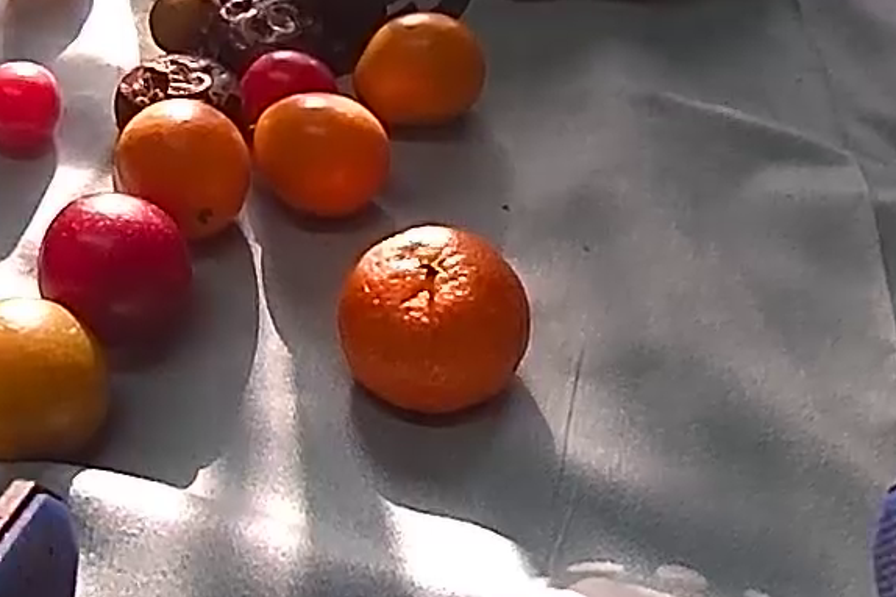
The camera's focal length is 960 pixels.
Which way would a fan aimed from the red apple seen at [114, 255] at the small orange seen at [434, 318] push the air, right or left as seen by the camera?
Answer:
right
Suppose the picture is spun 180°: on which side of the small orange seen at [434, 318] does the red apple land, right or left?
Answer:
right
